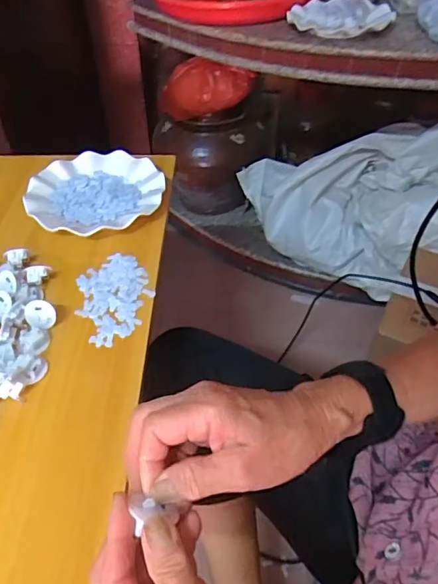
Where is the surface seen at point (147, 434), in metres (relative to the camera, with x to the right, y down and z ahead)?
(-0.046, 0.090, 0.321)

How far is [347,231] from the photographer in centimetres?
108.2

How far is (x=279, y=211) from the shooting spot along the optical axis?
111.1 cm

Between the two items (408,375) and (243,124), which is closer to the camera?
(408,375)

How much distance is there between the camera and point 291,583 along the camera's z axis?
2.709ft

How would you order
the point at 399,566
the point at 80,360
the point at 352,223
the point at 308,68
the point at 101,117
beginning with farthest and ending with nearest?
1. the point at 101,117
2. the point at 352,223
3. the point at 308,68
4. the point at 80,360
5. the point at 399,566

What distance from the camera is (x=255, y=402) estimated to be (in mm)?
323

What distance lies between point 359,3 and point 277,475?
2.879 feet

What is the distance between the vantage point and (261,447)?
1.015 ft

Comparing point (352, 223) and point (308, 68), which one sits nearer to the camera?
point (308, 68)

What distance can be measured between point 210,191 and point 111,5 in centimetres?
48.4

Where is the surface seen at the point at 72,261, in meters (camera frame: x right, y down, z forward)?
(-0.185, -0.039, 0.608)

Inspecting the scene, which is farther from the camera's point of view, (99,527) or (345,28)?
(345,28)

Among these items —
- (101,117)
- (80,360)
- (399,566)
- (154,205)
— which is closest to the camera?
(399,566)

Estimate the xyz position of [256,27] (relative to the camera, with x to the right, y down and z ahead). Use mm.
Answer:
(70, -493, 890)

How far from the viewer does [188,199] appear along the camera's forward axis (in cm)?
131.4

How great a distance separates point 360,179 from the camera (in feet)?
3.733

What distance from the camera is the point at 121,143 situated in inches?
61.32

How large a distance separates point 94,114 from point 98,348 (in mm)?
1054

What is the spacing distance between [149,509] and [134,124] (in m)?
1.360

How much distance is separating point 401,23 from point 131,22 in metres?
0.591

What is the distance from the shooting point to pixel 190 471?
313 mm

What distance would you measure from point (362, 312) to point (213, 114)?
1.926 ft
